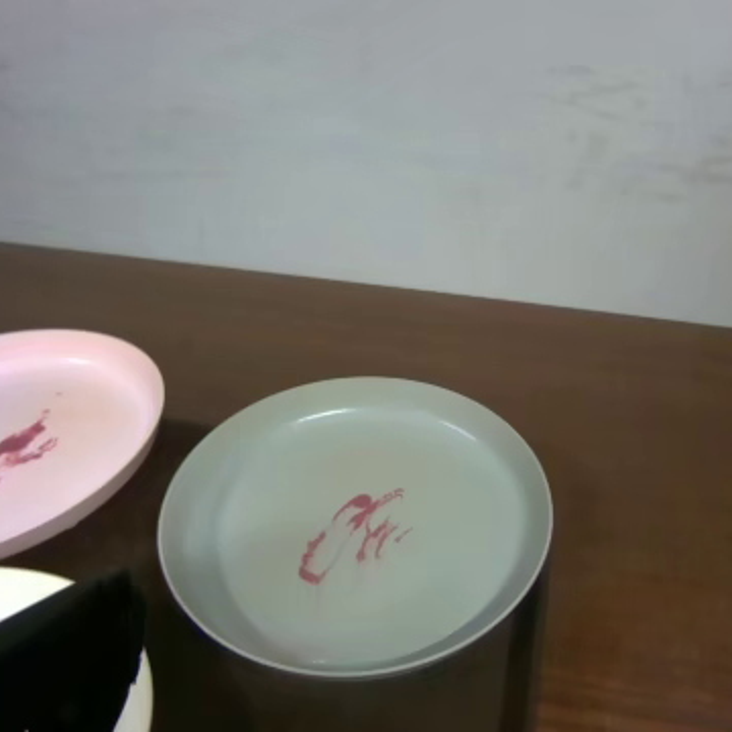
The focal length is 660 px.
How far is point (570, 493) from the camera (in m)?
0.390
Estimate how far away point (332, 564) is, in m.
0.316
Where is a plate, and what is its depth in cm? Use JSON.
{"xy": [358, 515], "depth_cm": 34.1}
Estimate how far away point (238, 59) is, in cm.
56.9
